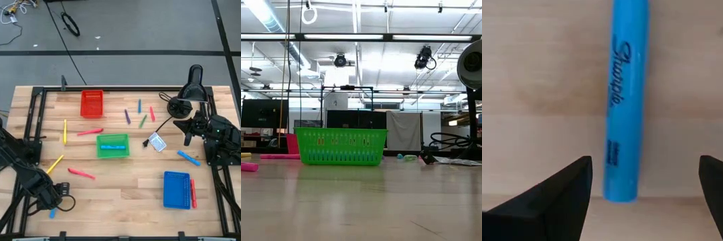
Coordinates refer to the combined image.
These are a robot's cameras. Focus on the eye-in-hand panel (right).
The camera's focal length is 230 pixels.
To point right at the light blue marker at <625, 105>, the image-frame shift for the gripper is up.
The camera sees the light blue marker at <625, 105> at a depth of eleven centimetres.
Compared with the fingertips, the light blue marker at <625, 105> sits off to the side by one centimetre left.
